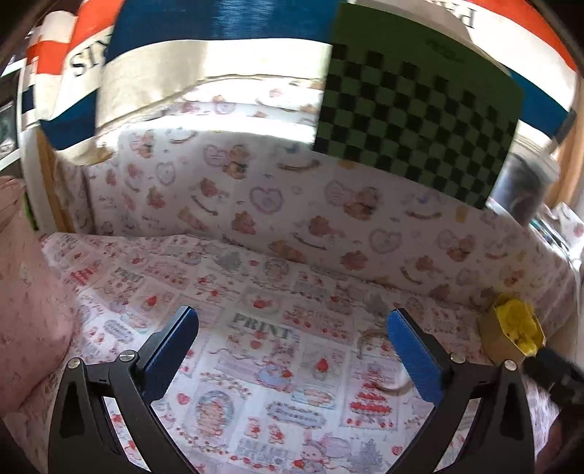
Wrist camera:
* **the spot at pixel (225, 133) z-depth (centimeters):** 20.1
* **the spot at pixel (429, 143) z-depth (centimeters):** 13.8
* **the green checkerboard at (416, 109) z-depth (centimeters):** 12.5
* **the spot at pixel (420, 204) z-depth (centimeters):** 19.2
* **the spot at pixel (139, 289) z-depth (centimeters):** 20.1
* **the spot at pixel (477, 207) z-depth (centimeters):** 15.4
